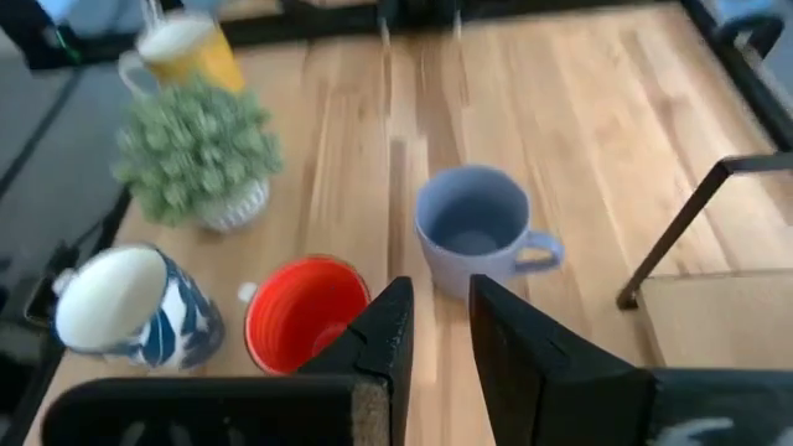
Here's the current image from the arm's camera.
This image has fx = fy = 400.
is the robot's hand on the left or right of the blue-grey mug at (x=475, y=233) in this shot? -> Left.
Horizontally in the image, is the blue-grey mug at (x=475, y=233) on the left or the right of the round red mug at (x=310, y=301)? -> Right.
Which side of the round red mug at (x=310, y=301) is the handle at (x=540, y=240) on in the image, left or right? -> Right.
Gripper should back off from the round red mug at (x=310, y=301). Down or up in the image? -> Up.
